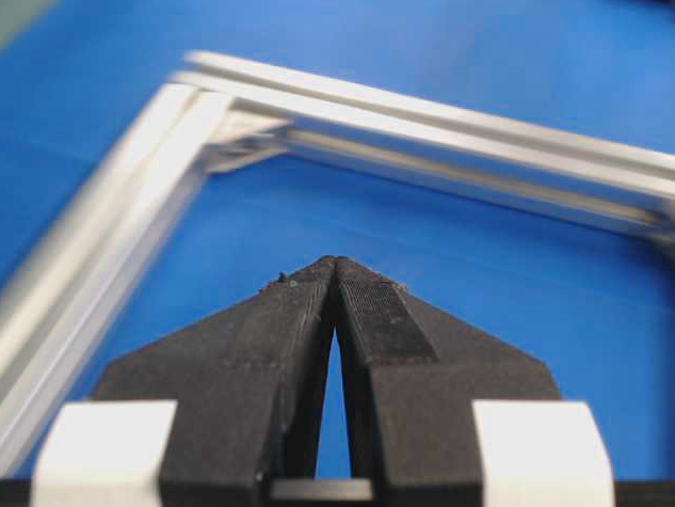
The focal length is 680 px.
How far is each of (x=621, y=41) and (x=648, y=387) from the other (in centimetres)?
24.8

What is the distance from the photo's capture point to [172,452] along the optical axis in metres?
0.063

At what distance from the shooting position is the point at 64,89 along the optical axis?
0.345 metres

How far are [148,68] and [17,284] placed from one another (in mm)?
167

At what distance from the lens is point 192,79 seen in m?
0.320

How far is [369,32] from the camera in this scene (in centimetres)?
40.2

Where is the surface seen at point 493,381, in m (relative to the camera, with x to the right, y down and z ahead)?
(0.017, 0.014, 0.073)

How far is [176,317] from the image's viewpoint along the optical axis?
10.28 inches

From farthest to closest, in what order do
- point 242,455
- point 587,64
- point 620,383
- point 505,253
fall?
point 587,64, point 505,253, point 620,383, point 242,455

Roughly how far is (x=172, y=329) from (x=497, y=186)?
0.158m

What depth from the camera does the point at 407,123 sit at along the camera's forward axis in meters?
0.311

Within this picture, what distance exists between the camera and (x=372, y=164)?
317 mm

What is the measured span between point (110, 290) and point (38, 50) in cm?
18.8

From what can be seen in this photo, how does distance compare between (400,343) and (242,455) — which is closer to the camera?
(242,455)

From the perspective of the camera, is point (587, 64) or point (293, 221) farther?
point (587, 64)

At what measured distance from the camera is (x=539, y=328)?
0.274 m

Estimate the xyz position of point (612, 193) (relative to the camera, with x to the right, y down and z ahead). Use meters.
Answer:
(0.121, -0.026, 0.301)

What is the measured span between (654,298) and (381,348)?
9.56 inches

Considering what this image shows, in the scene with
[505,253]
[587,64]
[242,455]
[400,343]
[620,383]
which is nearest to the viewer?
[242,455]

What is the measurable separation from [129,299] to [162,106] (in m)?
0.095

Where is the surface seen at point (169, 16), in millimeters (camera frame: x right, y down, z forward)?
(-99, -139, 396)

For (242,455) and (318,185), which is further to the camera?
(318,185)

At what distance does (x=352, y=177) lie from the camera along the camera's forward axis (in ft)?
1.054
